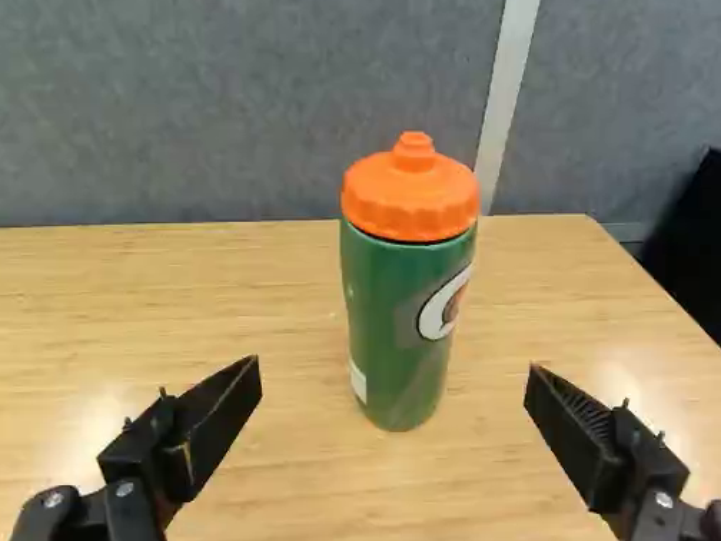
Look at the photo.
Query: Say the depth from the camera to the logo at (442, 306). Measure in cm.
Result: 18.7 cm
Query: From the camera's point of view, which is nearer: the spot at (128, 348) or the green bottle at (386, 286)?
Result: the green bottle at (386, 286)
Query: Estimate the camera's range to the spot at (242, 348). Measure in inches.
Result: 13.6 in
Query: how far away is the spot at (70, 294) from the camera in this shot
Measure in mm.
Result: 415 mm
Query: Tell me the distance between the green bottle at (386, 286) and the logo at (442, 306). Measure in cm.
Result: 3.6 cm
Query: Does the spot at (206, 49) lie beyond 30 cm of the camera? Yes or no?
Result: yes
